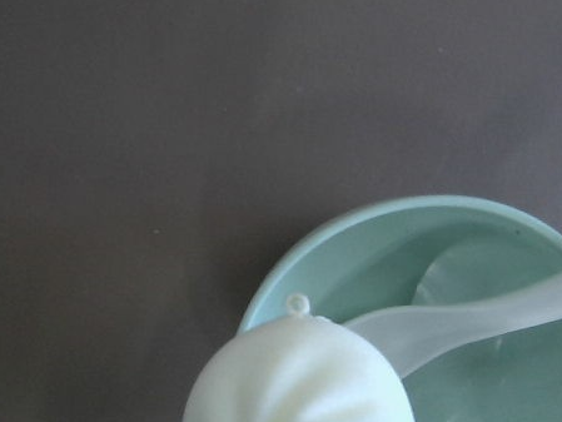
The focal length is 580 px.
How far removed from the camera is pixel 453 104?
0.762 ft

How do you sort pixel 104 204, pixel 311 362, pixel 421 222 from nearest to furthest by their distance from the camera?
pixel 311 362 → pixel 421 222 → pixel 104 204

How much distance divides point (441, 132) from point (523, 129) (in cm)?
3.3

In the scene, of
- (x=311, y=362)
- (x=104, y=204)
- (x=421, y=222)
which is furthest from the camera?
(x=104, y=204)

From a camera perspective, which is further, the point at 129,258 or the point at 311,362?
the point at 129,258

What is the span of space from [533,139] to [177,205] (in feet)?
0.472

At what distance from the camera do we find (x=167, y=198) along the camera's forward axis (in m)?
0.229

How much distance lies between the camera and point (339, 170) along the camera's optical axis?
0.766ft

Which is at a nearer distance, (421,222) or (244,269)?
(421,222)

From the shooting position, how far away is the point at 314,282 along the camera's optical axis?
0.211 metres

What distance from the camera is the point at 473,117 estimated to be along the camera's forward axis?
23.4 centimetres

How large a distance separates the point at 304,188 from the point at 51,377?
13.3cm

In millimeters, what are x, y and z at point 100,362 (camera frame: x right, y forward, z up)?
(-76, 240, -64)

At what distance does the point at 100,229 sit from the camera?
0.229 metres

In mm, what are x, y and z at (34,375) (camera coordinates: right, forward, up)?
(-104, 238, -69)

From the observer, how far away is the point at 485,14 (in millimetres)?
226

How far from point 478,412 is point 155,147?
0.538 feet

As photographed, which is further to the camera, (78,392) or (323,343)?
(78,392)

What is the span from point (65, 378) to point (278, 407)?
148mm

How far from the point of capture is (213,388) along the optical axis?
0.442 feet

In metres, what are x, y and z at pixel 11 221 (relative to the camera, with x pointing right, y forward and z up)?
(-0.106, 0.225, -0.004)

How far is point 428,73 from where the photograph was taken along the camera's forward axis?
22.9 centimetres
